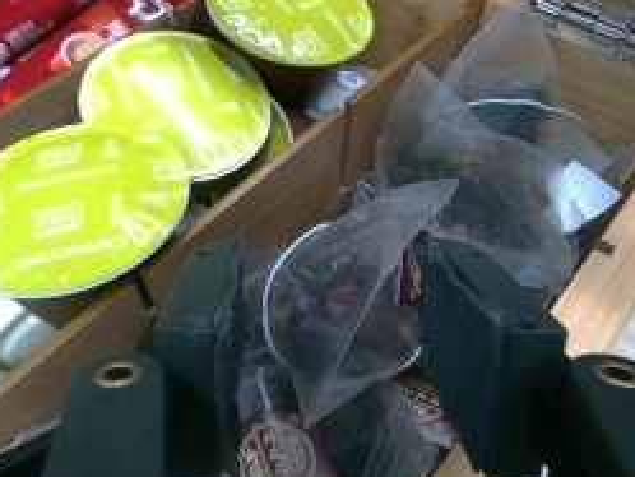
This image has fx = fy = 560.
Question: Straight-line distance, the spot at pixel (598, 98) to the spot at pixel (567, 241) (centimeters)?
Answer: 5.7 centimeters

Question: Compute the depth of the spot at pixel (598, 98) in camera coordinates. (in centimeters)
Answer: 17.0 centimeters

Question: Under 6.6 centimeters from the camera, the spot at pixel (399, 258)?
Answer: nope

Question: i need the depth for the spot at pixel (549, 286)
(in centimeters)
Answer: 12.1 centimeters

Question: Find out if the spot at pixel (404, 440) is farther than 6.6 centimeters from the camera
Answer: yep

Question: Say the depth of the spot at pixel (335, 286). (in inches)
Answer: 4.5 inches

